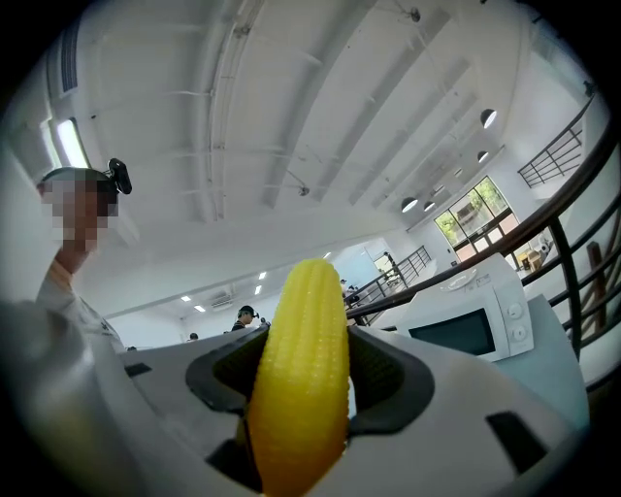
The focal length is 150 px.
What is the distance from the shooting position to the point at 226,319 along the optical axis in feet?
17.854

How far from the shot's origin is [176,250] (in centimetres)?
200.9

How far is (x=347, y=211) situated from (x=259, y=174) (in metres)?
3.087

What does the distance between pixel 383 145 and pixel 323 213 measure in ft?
8.255

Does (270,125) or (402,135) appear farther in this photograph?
(402,135)

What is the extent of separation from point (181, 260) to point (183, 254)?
109 millimetres

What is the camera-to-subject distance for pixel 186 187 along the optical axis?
1790 millimetres

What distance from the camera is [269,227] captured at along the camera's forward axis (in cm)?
304.0

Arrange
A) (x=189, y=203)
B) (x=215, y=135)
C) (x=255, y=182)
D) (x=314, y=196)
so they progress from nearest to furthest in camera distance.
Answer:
(x=215, y=135)
(x=189, y=203)
(x=255, y=182)
(x=314, y=196)

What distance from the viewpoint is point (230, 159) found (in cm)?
189.7

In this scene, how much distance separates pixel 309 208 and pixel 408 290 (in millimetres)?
3442

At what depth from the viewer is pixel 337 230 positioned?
3.920 meters

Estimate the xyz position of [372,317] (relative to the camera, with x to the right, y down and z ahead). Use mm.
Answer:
(1618, 1731, 3419)

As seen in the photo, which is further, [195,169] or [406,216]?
[406,216]

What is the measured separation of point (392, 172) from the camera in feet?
13.418

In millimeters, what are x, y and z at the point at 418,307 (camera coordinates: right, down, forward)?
(423, 218, 469)

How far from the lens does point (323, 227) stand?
374.5 centimetres
